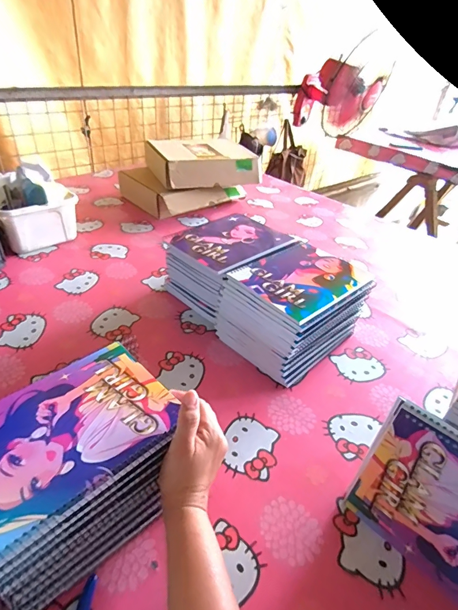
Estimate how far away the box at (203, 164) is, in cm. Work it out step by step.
Edges: (146, 165), (260, 162)
Physical span ≈ 33.0 cm
Apparent span = sqrt((260 - 146)^2 + (165 - 162)^2) = 114 px
Focal length ≈ 380 px
Depth = focal length * physical span / apparent span = 380 * 33.0 / 114 = 110.0 cm
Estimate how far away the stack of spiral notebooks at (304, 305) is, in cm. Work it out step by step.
Edges: (348, 262), (262, 373)
Physical span ≈ 23.2 cm
Apparent span = sqrt((348 - 262)^2 + (373 - 262)^2) = 140 px
Depth = focal length * physical span / apparent span = 380 * 23.2 / 140 = 63.0 cm
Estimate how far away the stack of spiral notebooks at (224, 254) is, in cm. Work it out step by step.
Edges: (255, 220), (177, 299)
Physical span ≈ 21.1 cm
Apparent span = sqrt((255 - 177)^2 + (299 - 220)^2) = 111 px
Depth = focal length * physical span / apparent span = 380 * 21.1 / 111 = 72.2 cm
